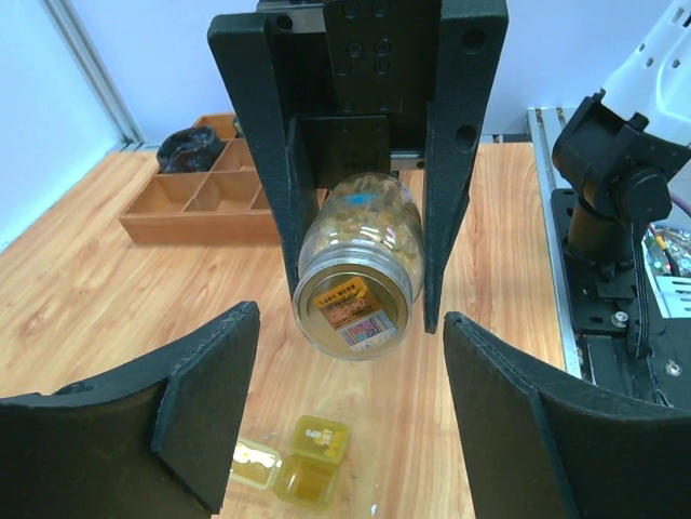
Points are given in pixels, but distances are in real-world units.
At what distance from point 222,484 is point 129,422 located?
0.059 meters

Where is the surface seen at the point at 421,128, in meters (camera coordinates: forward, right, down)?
(0.187, 0.031, -0.060)

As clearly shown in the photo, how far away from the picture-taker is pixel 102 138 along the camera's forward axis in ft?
2.539

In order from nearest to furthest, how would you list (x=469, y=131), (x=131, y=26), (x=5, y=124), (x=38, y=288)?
(x=469, y=131), (x=38, y=288), (x=5, y=124), (x=131, y=26)

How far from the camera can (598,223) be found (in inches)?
14.33

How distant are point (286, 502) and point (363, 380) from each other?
0.361ft

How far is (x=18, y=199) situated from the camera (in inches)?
24.73

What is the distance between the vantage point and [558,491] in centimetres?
6.6

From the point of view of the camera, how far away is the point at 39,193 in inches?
25.99

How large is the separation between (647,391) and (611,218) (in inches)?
5.50

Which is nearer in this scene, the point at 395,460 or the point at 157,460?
the point at 157,460

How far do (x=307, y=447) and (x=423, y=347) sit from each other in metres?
0.133

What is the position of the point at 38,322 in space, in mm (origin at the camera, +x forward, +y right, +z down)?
(470, -354, 67)

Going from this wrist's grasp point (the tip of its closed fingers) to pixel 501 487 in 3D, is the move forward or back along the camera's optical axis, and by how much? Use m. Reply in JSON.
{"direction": "back", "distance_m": 0.061}

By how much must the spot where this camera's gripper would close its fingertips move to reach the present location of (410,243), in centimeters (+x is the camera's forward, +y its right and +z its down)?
(0.8, 2.3, -2.6)

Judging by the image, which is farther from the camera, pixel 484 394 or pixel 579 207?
pixel 579 207

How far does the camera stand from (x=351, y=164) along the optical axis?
7.99 inches

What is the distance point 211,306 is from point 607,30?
24.16 inches

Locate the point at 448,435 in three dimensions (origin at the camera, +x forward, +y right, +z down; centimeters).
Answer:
(31.9, 7.3, 13.1)

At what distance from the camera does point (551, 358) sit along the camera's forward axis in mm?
350

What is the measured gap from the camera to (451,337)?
0.133 meters

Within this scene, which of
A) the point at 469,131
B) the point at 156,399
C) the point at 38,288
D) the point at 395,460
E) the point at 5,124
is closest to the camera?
the point at 156,399

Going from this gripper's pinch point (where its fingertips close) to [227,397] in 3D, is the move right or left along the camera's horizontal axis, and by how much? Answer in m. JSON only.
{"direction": "left", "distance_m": 0.033}

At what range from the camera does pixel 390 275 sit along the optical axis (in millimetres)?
133

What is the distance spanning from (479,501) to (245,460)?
9.57 inches

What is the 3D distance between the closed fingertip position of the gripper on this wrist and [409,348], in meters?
0.242
